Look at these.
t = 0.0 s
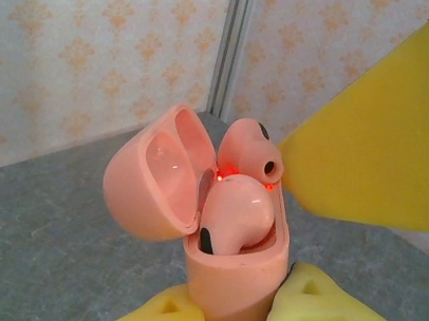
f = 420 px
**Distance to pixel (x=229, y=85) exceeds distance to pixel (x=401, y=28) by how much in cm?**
26.4

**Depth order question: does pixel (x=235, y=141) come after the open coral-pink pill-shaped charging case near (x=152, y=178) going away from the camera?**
yep

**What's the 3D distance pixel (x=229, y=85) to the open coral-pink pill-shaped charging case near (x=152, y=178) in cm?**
85.8

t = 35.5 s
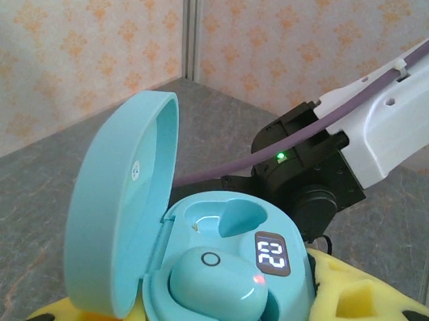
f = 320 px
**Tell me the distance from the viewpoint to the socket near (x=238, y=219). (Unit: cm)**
10.9

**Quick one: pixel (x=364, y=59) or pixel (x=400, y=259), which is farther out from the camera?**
pixel (x=364, y=59)

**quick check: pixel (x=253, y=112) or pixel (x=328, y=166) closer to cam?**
pixel (x=328, y=166)

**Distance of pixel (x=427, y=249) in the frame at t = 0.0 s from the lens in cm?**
72.3

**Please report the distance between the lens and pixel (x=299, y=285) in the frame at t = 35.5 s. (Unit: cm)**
7.5

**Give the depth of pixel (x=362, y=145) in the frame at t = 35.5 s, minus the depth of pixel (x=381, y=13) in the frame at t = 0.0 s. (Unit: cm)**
-46.4

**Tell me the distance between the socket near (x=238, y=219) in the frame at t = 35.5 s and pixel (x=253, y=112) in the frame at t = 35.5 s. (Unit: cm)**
71.6

